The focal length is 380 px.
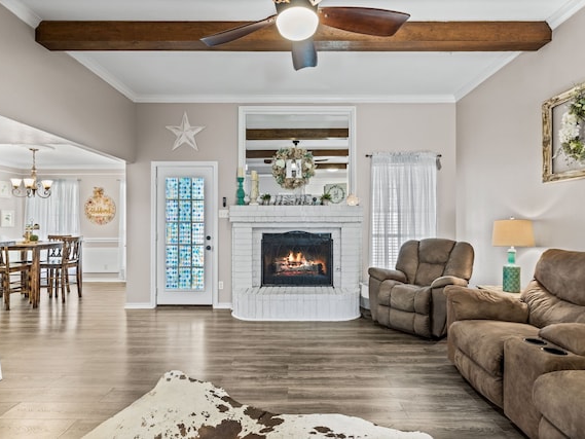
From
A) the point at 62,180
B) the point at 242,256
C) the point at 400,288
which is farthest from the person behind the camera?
the point at 62,180

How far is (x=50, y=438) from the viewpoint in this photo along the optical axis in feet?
7.27

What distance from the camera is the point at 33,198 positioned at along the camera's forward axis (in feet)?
27.6

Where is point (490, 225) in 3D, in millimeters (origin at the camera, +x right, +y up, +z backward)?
(2311, -72, -4397)

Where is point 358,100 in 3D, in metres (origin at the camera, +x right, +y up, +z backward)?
(0.92, 1.67, -5.31)

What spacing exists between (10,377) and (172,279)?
249 cm

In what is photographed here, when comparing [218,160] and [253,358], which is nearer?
[253,358]

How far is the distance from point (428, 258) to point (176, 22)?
145 inches

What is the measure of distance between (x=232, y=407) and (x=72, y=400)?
3.86ft

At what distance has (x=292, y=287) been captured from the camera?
17.1ft

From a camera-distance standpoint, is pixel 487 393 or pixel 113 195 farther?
pixel 113 195

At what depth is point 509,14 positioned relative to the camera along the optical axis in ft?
10.6

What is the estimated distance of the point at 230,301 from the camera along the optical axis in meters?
5.32

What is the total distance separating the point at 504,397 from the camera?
2334 mm

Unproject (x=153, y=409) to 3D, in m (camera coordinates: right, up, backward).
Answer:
(-0.87, -1.19, -2.39)

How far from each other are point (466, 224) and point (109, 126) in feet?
15.4

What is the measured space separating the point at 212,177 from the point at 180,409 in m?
3.54

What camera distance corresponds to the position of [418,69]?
4.36 metres

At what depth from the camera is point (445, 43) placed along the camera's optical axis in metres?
3.32

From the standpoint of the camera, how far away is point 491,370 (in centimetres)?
242

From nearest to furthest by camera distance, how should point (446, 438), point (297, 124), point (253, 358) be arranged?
point (446, 438) → point (253, 358) → point (297, 124)

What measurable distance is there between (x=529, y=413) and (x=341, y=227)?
130 inches

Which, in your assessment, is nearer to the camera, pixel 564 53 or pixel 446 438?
pixel 446 438
